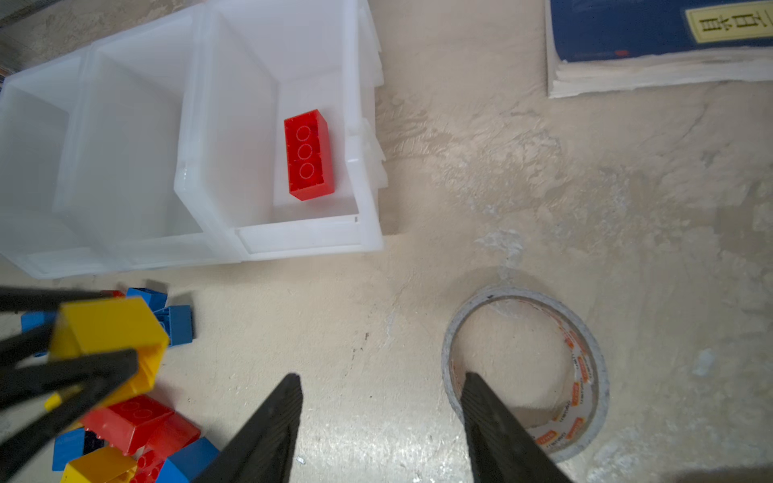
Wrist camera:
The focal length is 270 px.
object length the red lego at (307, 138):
0.068 meters.
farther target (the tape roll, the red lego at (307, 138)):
The red lego.
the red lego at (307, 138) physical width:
0.036 meters.
